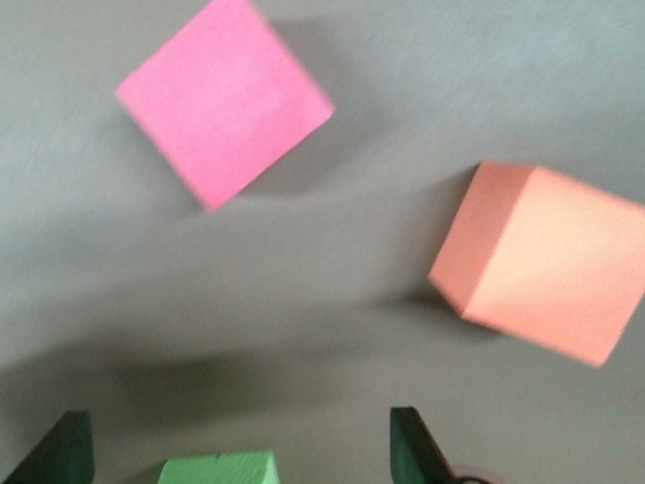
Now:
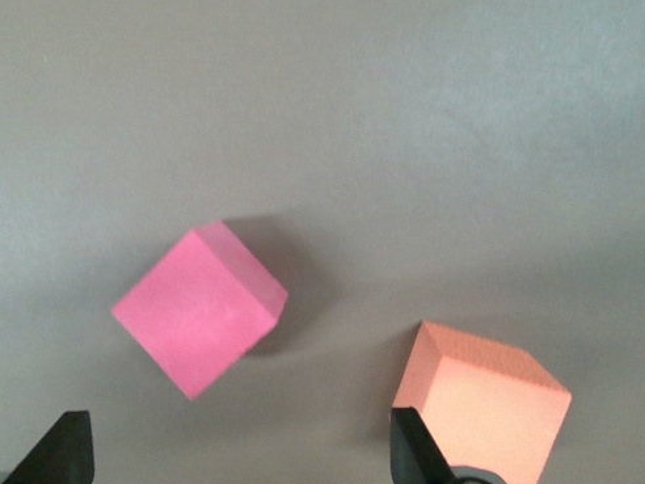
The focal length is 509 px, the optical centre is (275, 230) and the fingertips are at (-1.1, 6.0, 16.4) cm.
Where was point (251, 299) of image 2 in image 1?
[301, 83]
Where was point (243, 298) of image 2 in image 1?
[291, 81]
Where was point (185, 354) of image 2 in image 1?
[210, 151]
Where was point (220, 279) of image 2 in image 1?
[264, 53]
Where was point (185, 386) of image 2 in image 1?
[207, 192]
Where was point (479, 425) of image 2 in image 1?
[566, 256]
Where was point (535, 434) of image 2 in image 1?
[631, 269]
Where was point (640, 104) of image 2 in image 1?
out of view
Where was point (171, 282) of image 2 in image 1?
[198, 54]
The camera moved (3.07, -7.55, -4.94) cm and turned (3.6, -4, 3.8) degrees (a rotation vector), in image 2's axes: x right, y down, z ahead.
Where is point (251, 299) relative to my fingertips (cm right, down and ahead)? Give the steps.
Match in image 1: (301, 83)
Lens distortion: small
Corrected for the turn = (301, 83) rotated by (-3.6, 4, -3.8) degrees = (327, 114)
Parallax in y = 114 - 299 = -185 px
Pixels from centre = 114 - 230 = -116 px
Depth = (focal length * move down - pixels from centre * move ahead) / parallax = (509 * (-7.55) - (-116) * (-4.94)) / (-185) = (-3842.95 - 573.04) / (-185) = -4415.99 / (-185) = 23.9 cm
Right of the camera = (x - centre x) * depth / focal length = (251 - 275) * 23.9 / 509 = -1.1 cm
Down from the camera = (y - centre y) * depth / focal length = (299 - 230) * 23.9 / 509 = 3.2 cm
From the fingertips = (right, down, depth) - fingertips = (-1.1, 3.2, 23.9) - (-1.1, 6.0, 16.4) = (0.0, -2.8, 7.5) cm
Between the fingers? no
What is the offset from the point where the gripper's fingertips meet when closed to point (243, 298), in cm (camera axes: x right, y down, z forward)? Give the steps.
Match in image 1: (291, 81)
Lens distortion: small
Corrected for the turn = (291, 81) rotated by (-3.6, 4, -3.8) degrees = (317, 113)
Parallax in y = 113 - 298 = -185 px
Pixels from centre = 113 - 230 = -117 px
Depth = (focal length * move down - pixels from centre * move ahead) / parallax = (509 * (-7.55) - (-117) * (-4.94)) / (-185) = (-3842.95 - 577.98) / (-185) = -4420.93 / (-185) = 23.9 cm
Right of the camera = (x - centre x) * depth / focal length = (243 - 275) * 23.9 / 509 = -1.5 cm
Down from the camera = (y - centre y) * depth / focal length = (298 - 230) * 23.9 / 509 = 3.2 cm
From the fingertips = (right, down, depth) - fingertips = (-1.5, 3.2, 23.9) - (-1.1, 6.0, 16.4) = (-0.4, -2.8, 7.5) cm
Between the fingers? no
